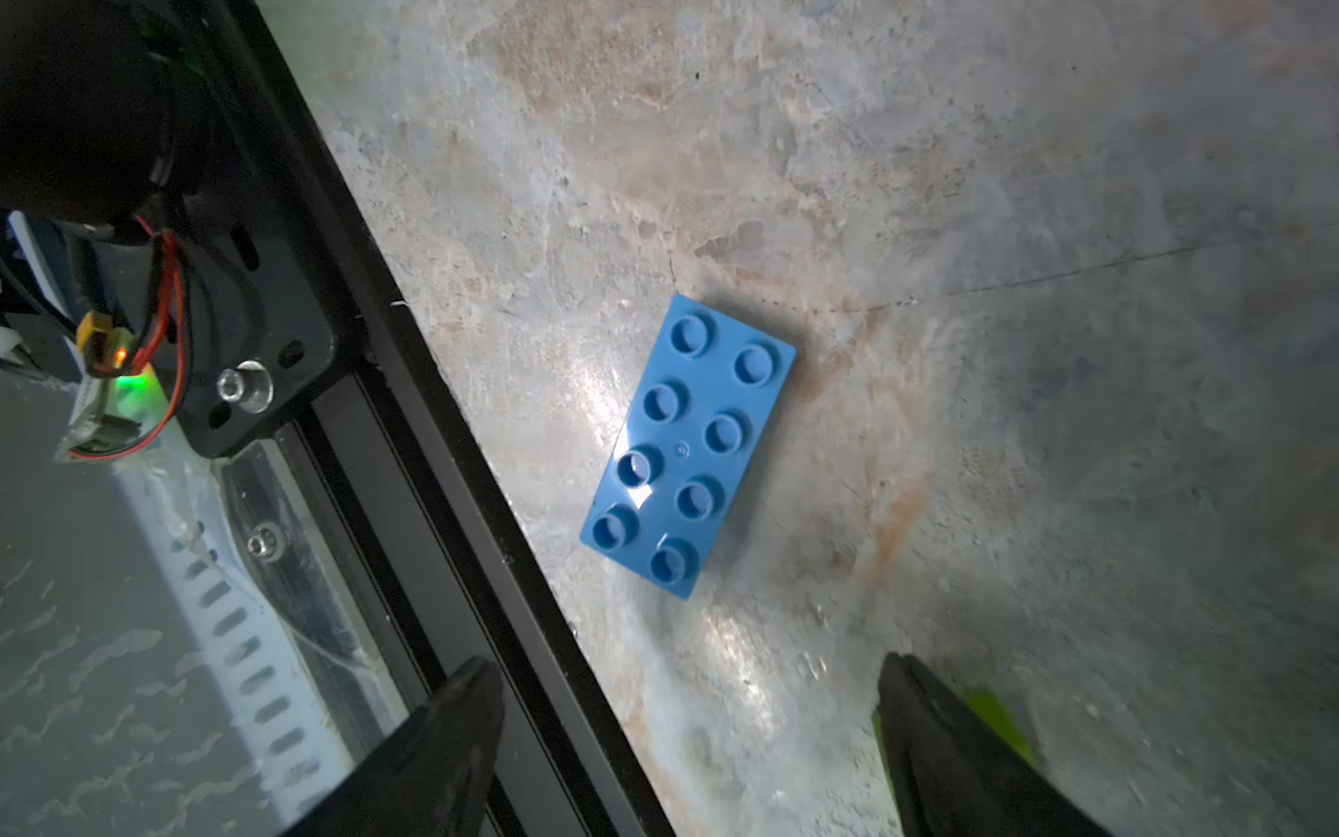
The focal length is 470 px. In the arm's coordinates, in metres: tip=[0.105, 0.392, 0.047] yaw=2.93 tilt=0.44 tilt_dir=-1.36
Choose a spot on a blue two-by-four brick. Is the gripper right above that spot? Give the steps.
Blue two-by-four brick: at (718, 370)
Going straight down, the gripper lands at: (711, 593)
Error right in the picture ~ 0.004 m
Error up in the picture ~ 0.059 m
Picture right, in the arm's axes = (cos(yaw), sin(yaw)) = (cos(2.93), sin(2.93)) = (-0.978, 0.210)
Picture up, in the arm's axes = (-sin(yaw), cos(yaw)) = (-0.210, -0.978)
Move = error right * picture right + error up * picture up = 0.004 * (-0.978, 0.210) + 0.059 * (-0.210, -0.978) = (-0.016, -0.057) m
Goal = tip + move = (0.105, 0.392) + (-0.016, -0.057) = (0.089, 0.335) m
Length of the move = sqrt((-0.016)**2 + (-0.057)**2) = 0.059 m
Lined up (within 0.02 m)? 0.059 >= 0.02, so no
